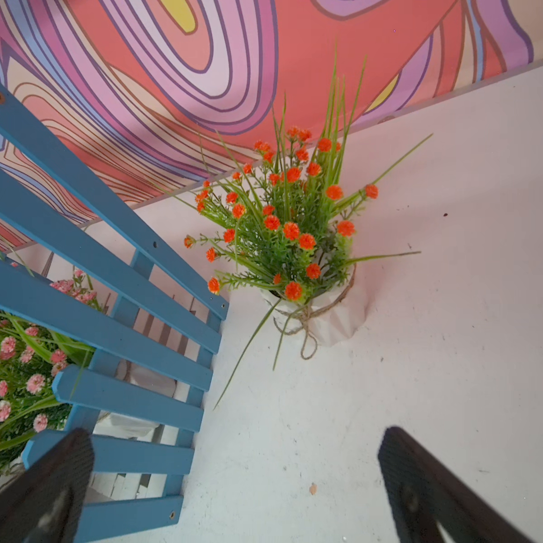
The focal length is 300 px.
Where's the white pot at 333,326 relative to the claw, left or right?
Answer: Relative to the gripper, the white pot at 333,326 is on the right.
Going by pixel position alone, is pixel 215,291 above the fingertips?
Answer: Yes.
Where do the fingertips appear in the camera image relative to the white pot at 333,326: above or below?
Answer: The fingertips appear below the white pot at 333,326 in the camera image.
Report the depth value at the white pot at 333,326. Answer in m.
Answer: From where the picture was taken, the white pot at 333,326 is about 0.264 metres away.
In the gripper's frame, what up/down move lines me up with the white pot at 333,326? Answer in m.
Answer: In the gripper's own frame, the vertical correction needed to align with the white pot at 333,326 is 0.070 metres down.
